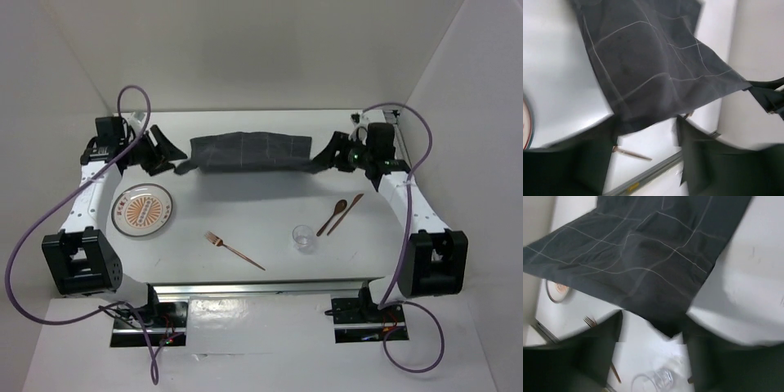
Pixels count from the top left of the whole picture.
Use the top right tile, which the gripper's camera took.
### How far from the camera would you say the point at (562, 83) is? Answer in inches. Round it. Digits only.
11

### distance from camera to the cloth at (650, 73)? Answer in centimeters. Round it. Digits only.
19

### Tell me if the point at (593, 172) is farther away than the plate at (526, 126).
No.

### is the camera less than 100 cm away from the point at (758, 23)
Yes.

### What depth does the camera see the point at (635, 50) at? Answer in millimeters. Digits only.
207

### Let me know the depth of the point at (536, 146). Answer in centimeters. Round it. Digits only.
27

